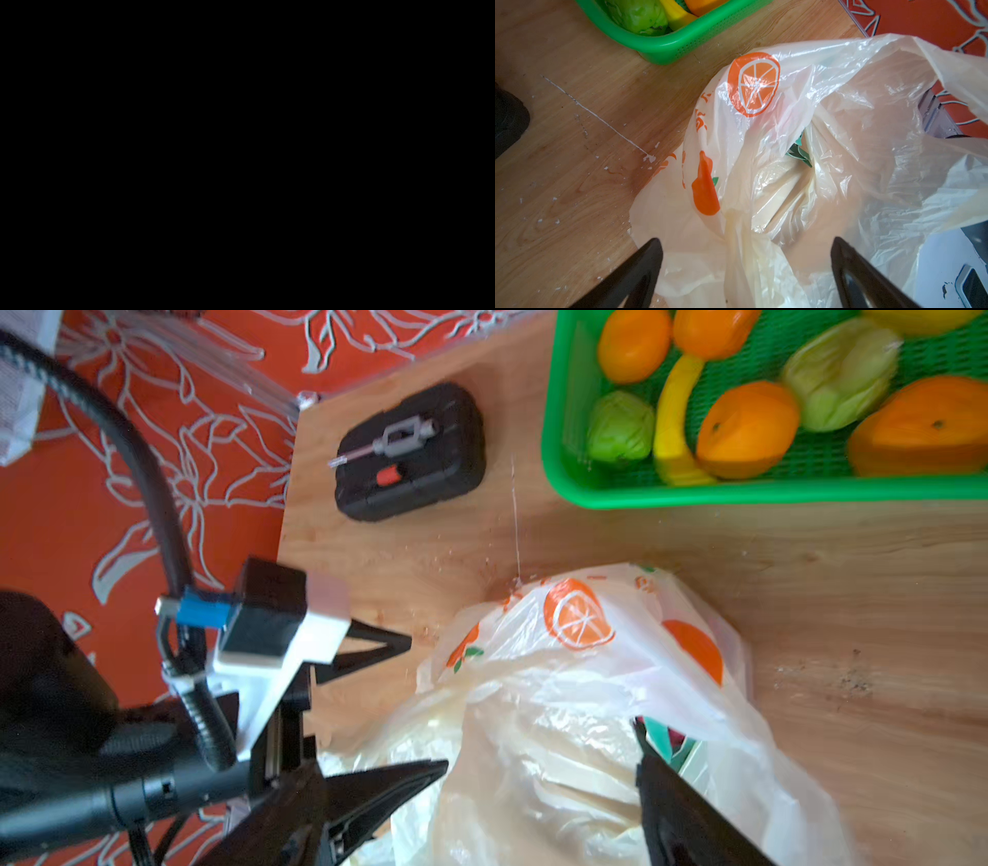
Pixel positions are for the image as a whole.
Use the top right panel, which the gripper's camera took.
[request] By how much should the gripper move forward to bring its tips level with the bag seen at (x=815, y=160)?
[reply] Estimated 17.2 cm.
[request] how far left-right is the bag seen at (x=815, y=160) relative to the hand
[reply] My estimate is 11.2 cm right.
